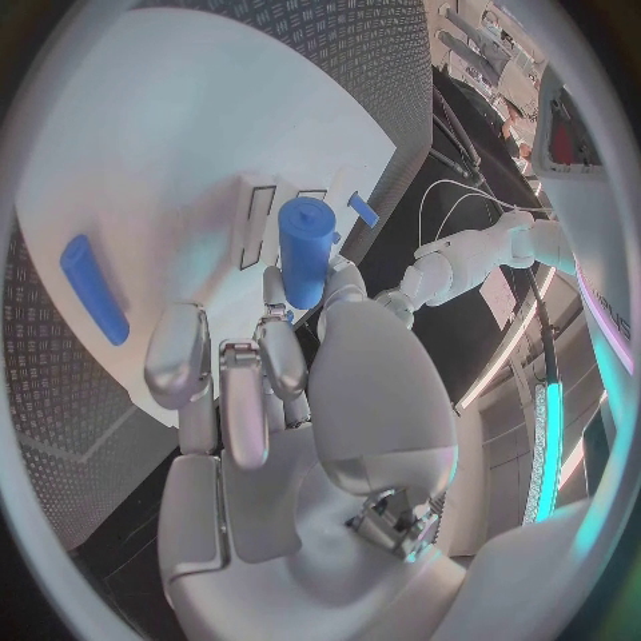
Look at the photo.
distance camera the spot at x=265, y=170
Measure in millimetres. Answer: 99 millimeters
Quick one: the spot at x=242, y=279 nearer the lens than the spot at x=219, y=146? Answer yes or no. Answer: no
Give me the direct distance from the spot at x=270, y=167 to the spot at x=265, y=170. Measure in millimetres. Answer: 4 millimeters
